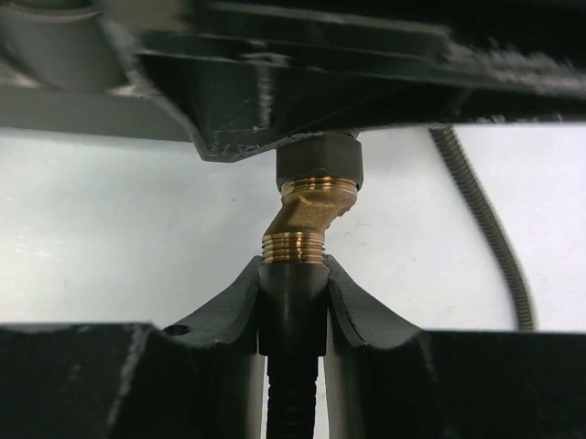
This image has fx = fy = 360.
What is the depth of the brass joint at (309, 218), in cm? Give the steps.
True size ≈ 2.8 cm
Edges: (294, 260), (325, 176)
Apparent size = √((325 - 294)² + (260 - 176)²) = 90 px
Depth = focal length × true size / apparent size = 360 × 2.8 / 90 = 11.2 cm
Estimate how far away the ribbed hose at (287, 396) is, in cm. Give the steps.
True size ≈ 1.4 cm
Edges: (268, 396), (315, 398)
Apparent size = √((315 - 268)² + (398 - 396)²) = 47 px
Depth = focal length × true size / apparent size = 360 × 1.4 / 47 = 10.7 cm
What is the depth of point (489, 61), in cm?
6.1
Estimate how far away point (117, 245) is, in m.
0.16
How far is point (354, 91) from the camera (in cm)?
8.6
